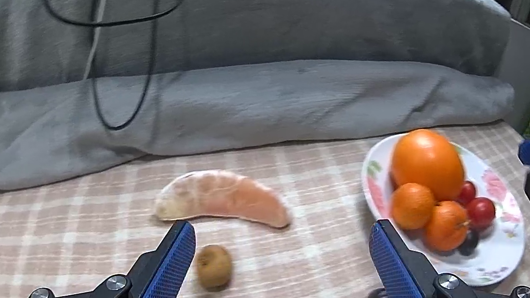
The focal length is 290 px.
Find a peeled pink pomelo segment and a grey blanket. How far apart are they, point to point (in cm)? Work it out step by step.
Peeled pink pomelo segment: pixel (200, 192), depth ≈ 22.1 cm
Grey blanket: pixel (41, 135), depth ≈ 20.8 cm
Offset across the image ≈ 17.6 cm
Depth offset = 22.1 − 20.8 = 1.3 cm
Total distance = √(offset across the image² + depth offset²) = √(17.6² + 1.3²) = 17.6 cm
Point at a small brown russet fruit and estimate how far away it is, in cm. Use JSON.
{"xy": [213, 260], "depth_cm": 17.1}
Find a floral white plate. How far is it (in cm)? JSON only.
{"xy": [498, 254], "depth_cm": 19.2}
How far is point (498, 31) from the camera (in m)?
0.36
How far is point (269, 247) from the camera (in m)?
0.21
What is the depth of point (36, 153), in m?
0.20
